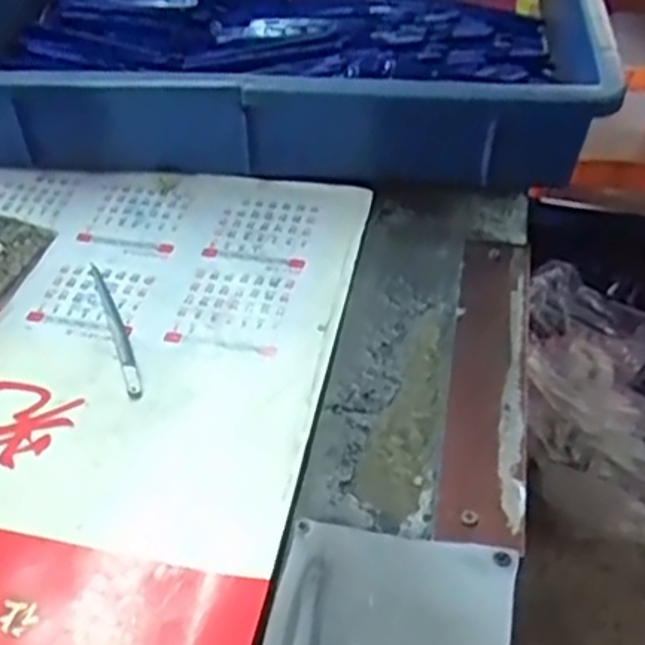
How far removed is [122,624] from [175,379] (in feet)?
0.438

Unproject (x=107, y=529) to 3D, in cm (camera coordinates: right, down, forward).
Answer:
(-9.7, 9.3, 37.8)

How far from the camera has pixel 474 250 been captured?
50.5 cm

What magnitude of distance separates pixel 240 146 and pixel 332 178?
62mm

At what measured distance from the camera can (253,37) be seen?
2.118ft

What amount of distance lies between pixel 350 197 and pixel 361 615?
28.5cm

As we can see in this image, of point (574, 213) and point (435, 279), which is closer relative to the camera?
point (435, 279)

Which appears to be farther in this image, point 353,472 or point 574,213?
point 574,213

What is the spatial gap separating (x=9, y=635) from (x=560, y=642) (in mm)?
856

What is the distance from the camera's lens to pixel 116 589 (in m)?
0.356

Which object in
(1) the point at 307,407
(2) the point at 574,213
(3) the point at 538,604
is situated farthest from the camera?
(2) the point at 574,213

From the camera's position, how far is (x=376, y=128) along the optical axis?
0.510 meters

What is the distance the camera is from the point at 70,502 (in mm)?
387

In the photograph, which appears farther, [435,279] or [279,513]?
[435,279]

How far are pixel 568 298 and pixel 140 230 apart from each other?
0.910 metres

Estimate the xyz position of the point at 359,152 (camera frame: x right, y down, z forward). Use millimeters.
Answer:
(22, -104, 526)

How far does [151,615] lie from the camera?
1.139ft

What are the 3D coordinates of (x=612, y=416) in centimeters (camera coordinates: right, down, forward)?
(36.2, 11.8, 110.1)

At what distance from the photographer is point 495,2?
0.721 meters

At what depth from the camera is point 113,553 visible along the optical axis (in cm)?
36.9

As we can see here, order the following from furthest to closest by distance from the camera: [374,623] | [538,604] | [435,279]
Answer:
[538,604] → [435,279] → [374,623]

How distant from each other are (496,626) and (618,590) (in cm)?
83.9

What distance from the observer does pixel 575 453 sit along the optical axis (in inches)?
44.20
